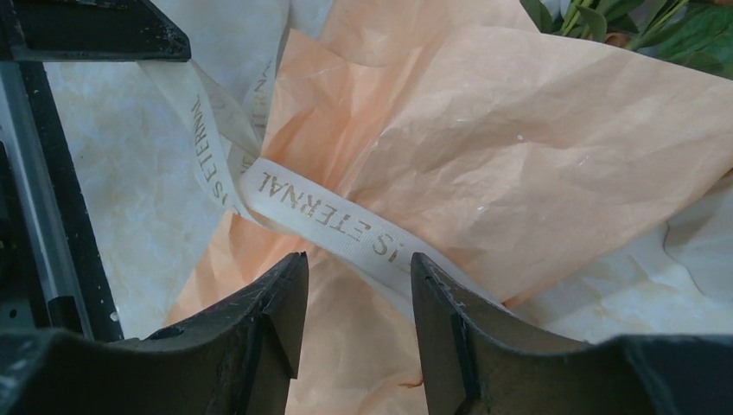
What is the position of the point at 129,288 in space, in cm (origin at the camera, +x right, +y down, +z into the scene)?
(-16.6, 5.5, 25.9)

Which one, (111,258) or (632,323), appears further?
(111,258)

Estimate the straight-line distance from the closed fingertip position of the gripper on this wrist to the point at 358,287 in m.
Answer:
0.02

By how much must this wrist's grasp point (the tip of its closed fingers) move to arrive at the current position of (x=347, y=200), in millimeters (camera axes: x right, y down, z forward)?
(-4, -25, 14)

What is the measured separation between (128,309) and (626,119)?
30.4 cm

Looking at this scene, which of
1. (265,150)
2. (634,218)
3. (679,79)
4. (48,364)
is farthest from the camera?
(265,150)

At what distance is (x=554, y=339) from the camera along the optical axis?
0.230 ft

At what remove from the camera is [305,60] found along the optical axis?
0.657 ft

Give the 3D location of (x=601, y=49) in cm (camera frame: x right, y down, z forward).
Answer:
(8.1, -5.6, 12.8)

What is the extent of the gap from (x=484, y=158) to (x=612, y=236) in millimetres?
60

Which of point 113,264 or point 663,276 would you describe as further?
point 113,264

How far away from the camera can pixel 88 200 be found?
0.915 feet

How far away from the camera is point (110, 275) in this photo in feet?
0.86

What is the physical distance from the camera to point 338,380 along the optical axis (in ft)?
0.55

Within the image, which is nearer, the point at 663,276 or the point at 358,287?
the point at 358,287

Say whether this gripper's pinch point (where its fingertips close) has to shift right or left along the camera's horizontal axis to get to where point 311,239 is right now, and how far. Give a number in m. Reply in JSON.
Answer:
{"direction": "left", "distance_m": 0.020}

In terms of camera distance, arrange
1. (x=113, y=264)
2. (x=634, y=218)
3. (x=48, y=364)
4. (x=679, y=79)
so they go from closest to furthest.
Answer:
(x=48, y=364)
(x=679, y=79)
(x=634, y=218)
(x=113, y=264)

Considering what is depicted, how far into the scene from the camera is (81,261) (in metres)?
0.28

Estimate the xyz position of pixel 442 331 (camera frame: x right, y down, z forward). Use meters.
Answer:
(0.021, 0.033, 0.102)

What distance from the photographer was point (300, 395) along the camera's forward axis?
6.60 inches

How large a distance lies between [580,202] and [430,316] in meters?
0.08

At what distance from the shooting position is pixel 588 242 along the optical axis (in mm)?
151

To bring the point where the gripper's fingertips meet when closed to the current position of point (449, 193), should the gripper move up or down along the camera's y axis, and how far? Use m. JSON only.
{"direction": "up", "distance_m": 0.028}

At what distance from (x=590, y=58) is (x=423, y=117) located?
0.06m

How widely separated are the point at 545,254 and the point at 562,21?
103 mm

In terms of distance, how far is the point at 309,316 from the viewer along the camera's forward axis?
16.8 centimetres

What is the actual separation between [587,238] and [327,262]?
0.11 metres
